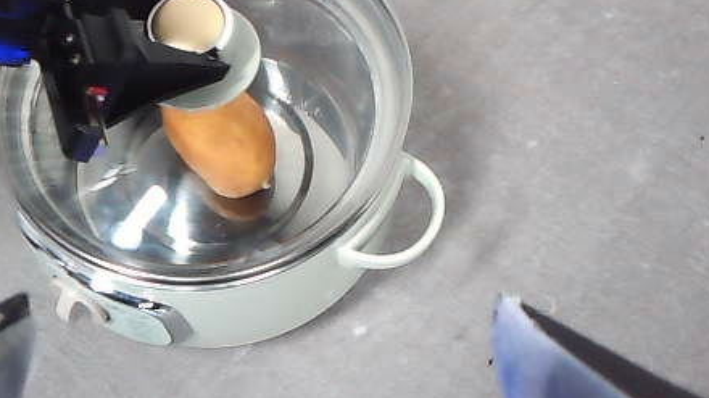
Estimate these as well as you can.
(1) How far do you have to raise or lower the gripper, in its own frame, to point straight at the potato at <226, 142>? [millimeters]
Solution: Shift 70 mm down.
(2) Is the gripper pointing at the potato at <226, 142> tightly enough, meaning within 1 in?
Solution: no
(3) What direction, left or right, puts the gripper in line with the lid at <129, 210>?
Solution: Left.
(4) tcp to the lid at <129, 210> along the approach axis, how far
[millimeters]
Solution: About 348 mm.
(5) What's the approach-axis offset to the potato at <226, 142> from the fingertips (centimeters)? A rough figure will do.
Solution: Around 30 cm forward.
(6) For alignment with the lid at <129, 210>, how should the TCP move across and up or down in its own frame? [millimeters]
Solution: Shift 94 mm left and 136 mm down.
